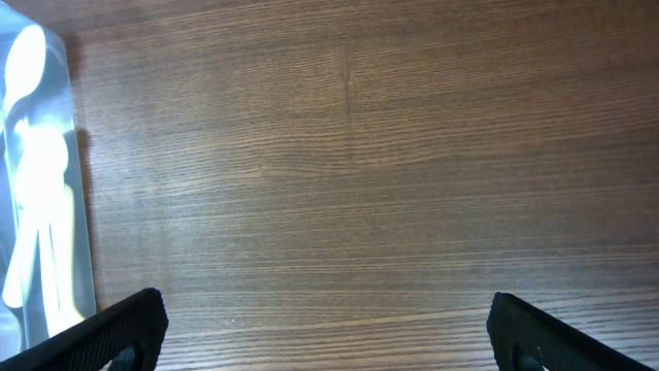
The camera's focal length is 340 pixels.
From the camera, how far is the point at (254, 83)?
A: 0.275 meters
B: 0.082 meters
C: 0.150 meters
A
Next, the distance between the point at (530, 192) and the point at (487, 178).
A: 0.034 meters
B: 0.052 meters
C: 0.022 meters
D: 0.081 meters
A
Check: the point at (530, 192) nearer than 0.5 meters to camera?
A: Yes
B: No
A
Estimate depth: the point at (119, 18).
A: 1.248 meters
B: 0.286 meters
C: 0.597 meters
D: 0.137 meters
B
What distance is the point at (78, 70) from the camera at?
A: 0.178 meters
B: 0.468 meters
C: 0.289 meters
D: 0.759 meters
C
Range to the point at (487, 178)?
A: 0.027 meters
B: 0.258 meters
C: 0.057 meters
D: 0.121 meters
B
